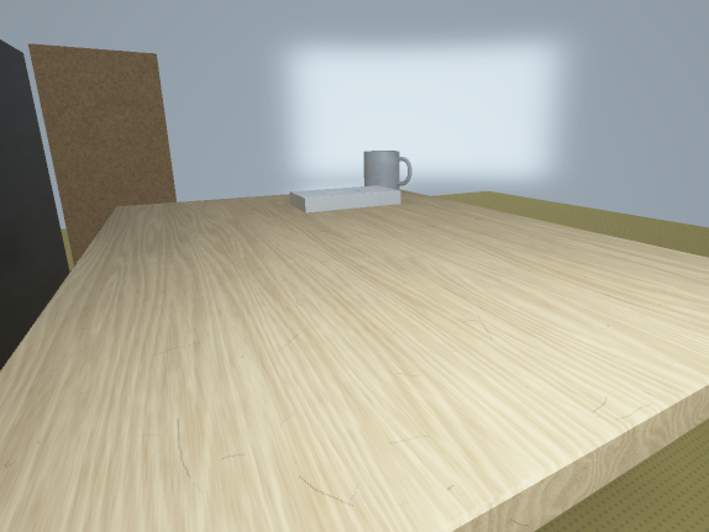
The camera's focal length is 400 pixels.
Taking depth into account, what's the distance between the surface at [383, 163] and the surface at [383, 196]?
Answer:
165mm
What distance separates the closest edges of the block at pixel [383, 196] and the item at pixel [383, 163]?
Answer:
44mm
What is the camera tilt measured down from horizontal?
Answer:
18 deg
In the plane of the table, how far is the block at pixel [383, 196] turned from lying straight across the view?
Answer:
24 deg
